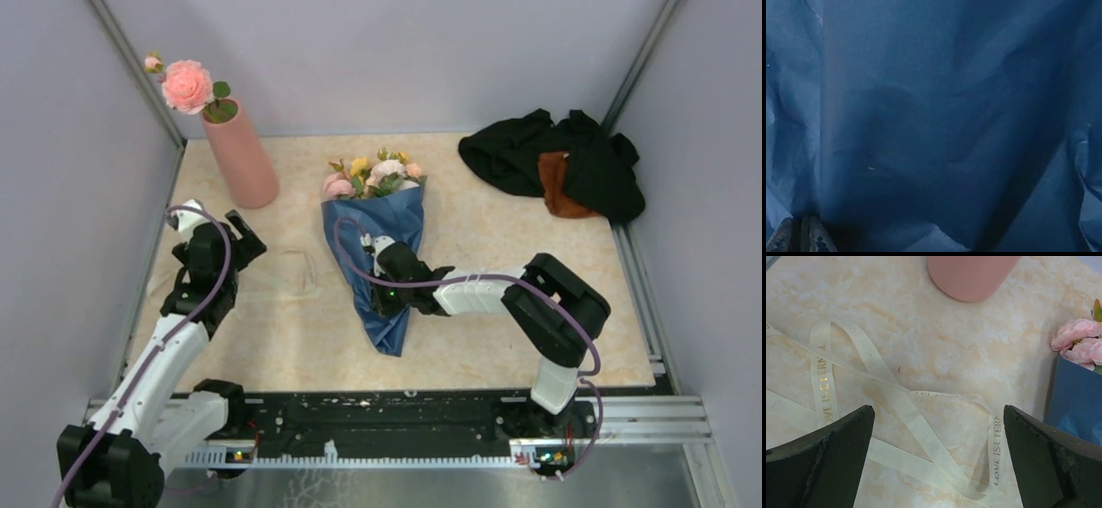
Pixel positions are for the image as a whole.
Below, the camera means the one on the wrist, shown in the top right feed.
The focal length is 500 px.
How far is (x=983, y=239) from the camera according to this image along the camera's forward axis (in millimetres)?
142

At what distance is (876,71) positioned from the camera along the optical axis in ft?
0.420

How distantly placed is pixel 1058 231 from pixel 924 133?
0.044 metres

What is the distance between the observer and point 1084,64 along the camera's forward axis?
5.32 inches

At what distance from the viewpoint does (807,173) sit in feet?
0.459

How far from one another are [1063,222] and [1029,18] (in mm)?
53

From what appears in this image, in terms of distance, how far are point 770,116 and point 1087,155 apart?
8.5 centimetres

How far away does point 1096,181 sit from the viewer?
136 mm

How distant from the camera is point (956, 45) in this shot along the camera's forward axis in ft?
0.420

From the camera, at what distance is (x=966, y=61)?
5.09 inches

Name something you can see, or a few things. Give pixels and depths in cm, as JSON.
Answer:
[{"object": "blue wrapping paper", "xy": [994, 51], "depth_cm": 13.0}]

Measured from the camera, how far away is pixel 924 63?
5.04 inches

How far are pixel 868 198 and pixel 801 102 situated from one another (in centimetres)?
3.4

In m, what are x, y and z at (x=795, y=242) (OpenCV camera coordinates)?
(-0.033, 0.028, 0.114)

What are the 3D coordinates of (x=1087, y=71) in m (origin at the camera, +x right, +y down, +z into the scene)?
(0.037, -0.013, 0.135)
